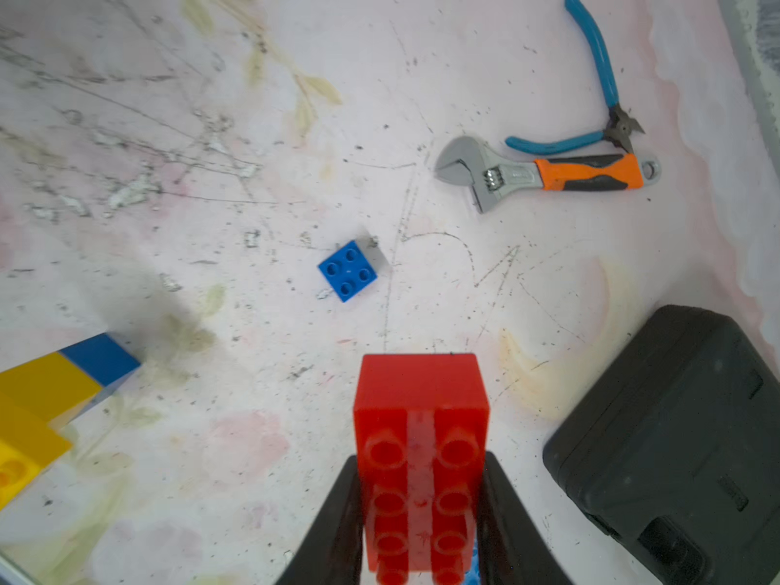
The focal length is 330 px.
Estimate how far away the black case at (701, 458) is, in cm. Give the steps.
Real span ≈ 17.9 cm
Opposite edges: (625, 548), (773, 375)
Span in pixels = √((773 - 625)² + (548 - 375)²) = 228 px
Depth = focal length · real span / span in pixels = 330 · 17.9 / 228 = 25.9 cm
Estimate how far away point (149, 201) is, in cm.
22.5
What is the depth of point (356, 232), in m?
0.254
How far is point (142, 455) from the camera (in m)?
0.244
